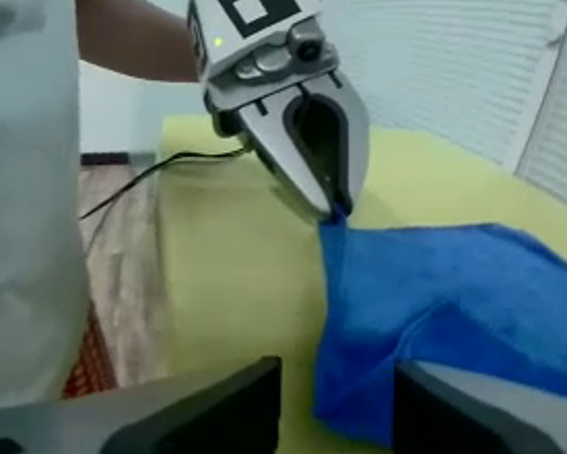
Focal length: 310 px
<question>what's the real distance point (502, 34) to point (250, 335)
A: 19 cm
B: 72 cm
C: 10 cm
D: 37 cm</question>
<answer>B</answer>
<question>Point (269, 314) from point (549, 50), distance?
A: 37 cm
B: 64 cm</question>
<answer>B</answer>
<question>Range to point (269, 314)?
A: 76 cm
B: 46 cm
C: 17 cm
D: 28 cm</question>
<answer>C</answer>
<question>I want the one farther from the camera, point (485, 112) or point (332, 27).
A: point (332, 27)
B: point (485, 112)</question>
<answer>A</answer>
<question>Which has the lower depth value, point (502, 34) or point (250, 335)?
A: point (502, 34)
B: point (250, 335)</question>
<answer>B</answer>
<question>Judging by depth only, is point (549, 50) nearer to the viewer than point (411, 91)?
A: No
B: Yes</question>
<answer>B</answer>
